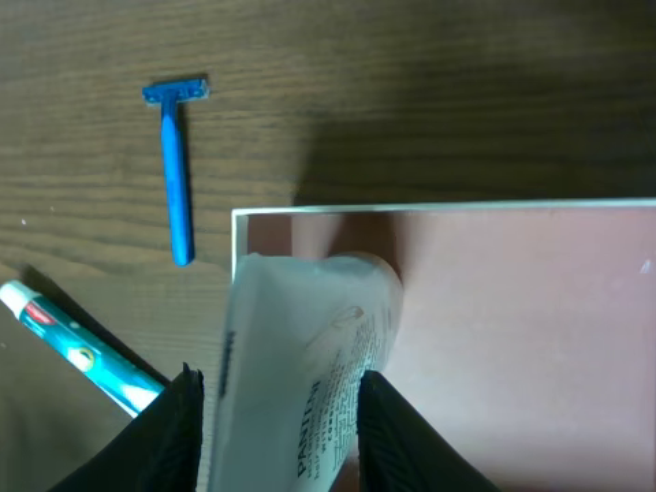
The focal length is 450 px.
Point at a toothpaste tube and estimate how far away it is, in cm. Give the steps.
Location: (122, 380)
Edge pixels: (66, 358), (87, 331)
Size in pixels = sqrt((87 - 66)^2 + (358 - 331)^2) = 34 px
Physical size: about 2.1 cm
Depth = focal length * physical size / size in pixels = 450 * 2.1 / 34 = 27.8 cm
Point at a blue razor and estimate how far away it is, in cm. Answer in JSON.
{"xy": [164, 94], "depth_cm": 27.0}
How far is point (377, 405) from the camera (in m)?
0.078
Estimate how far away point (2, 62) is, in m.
0.317
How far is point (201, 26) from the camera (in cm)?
27.4
